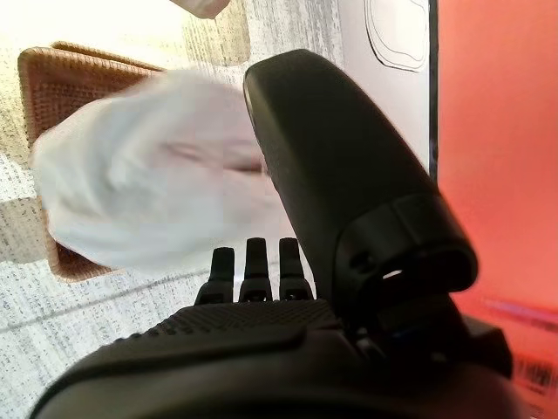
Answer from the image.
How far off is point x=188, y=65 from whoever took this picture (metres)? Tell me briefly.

Close to 0.797 meters.

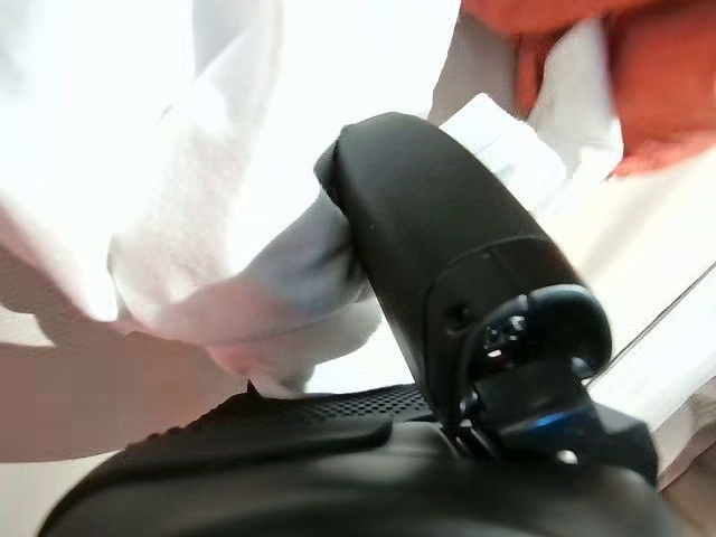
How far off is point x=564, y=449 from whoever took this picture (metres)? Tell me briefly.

Close to 0.052 meters.

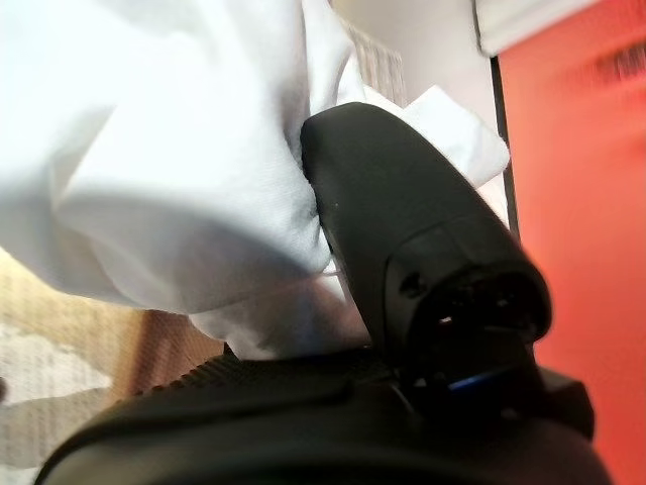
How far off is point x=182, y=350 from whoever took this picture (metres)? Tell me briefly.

Close to 0.475 meters.

